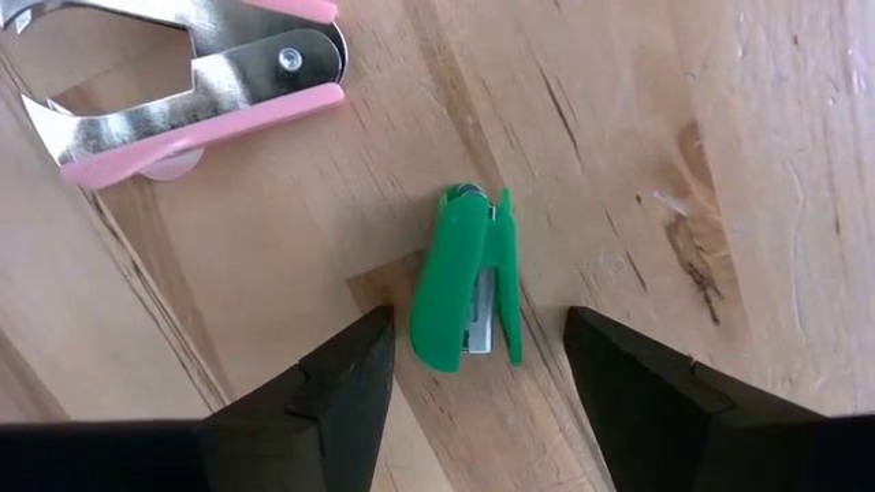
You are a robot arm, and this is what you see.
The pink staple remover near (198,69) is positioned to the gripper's left.
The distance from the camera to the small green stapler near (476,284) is nine centimetres.
